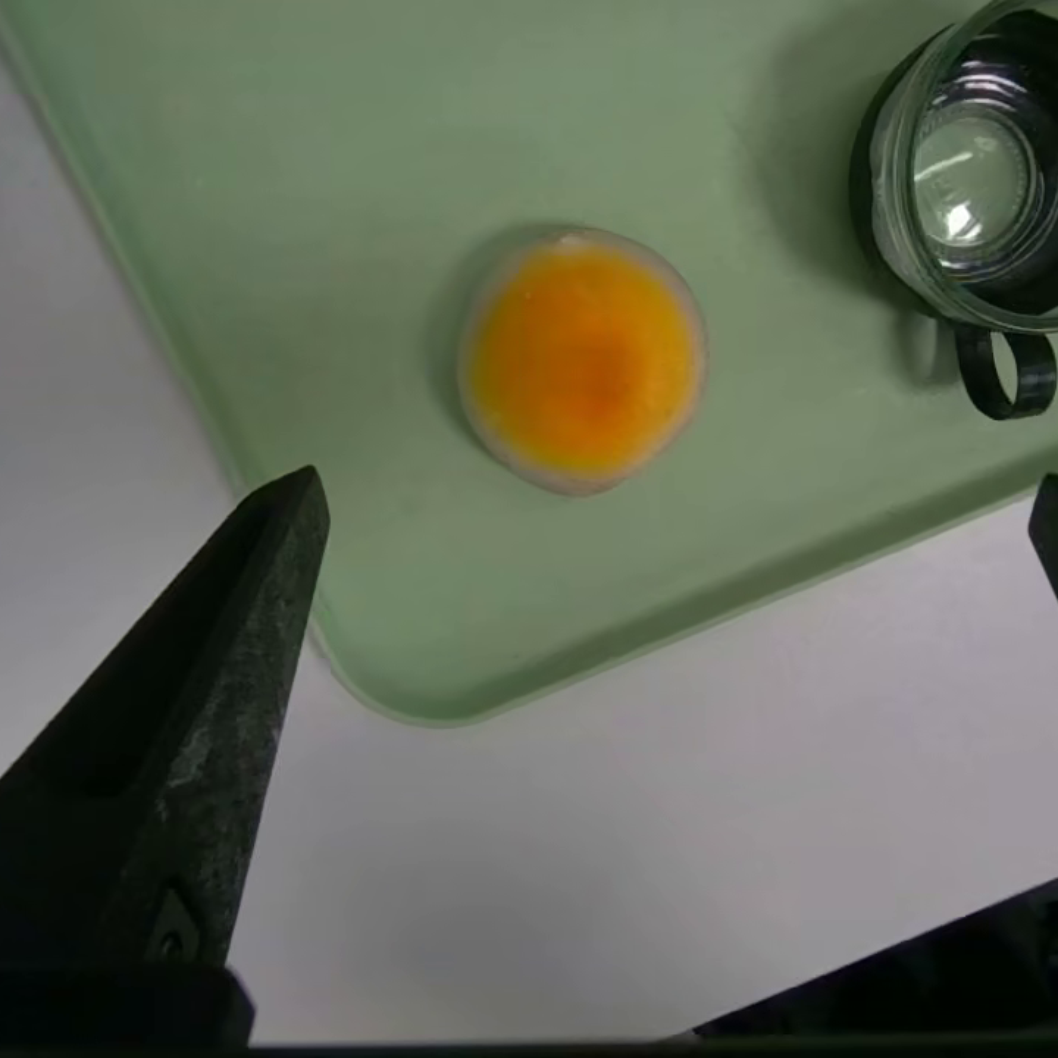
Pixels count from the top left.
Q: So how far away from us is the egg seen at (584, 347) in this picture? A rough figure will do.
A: The z-distance from the camera to the egg seen at (584, 347) is 23 cm.
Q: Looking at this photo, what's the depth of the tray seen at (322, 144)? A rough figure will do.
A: The camera sees the tray seen at (322, 144) at a depth of 24 cm.
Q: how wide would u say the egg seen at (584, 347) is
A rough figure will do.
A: For the egg seen at (584, 347), the width is 6 cm.
